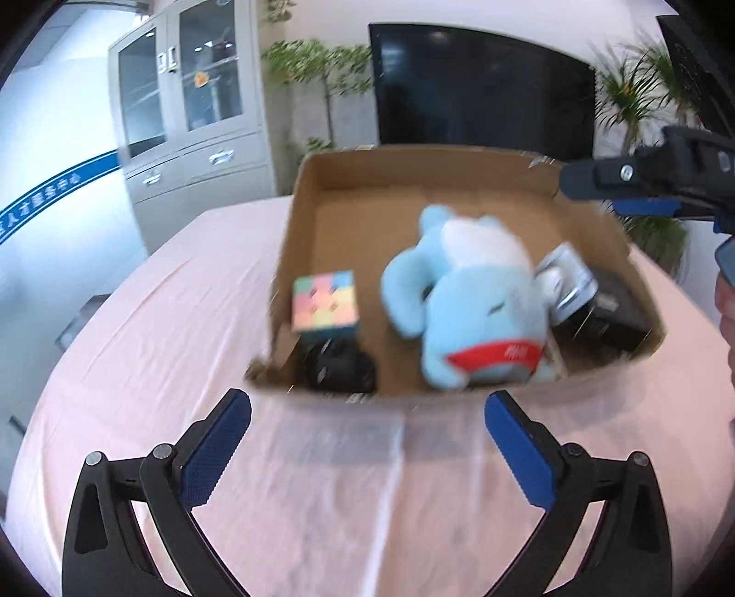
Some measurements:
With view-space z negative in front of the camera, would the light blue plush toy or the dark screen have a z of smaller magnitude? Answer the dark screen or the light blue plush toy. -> The light blue plush toy.
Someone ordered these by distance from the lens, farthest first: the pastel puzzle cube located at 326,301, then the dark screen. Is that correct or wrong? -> Wrong.
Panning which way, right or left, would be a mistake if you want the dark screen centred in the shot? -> Left.
